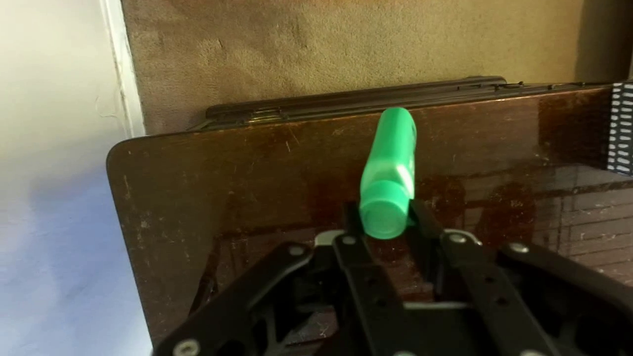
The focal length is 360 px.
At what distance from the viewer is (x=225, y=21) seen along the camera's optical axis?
3.712ft

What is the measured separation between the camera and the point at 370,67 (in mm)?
1197

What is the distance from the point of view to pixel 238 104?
112.5 cm

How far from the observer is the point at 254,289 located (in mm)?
101

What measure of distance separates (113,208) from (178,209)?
22.79 inches

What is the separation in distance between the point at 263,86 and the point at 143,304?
0.88m

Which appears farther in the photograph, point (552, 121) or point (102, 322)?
point (102, 322)

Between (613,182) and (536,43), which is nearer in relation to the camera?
(613,182)

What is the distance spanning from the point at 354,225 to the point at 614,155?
46.5 cm

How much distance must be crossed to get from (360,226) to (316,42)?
44.29 inches

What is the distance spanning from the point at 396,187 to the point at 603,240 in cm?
49.3

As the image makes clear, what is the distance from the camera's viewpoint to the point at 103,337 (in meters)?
0.78

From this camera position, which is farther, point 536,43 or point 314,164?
point 536,43

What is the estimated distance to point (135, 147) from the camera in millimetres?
395

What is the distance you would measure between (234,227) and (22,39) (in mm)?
573

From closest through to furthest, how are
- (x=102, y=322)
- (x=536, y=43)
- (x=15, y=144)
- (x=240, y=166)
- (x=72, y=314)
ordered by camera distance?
1. (x=240, y=166)
2. (x=15, y=144)
3. (x=72, y=314)
4. (x=102, y=322)
5. (x=536, y=43)

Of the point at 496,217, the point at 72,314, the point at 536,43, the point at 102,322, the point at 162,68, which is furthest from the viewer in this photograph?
the point at 536,43

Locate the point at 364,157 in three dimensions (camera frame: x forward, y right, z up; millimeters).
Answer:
(431, 54, 27)

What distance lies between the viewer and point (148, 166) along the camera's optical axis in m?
0.40

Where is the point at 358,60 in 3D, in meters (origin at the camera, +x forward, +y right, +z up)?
(1.189, 0.129, 0.394)

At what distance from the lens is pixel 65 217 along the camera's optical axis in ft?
2.31

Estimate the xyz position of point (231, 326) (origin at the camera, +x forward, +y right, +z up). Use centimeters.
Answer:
(8.8, -2.1, -3.5)

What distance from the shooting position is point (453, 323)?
91mm
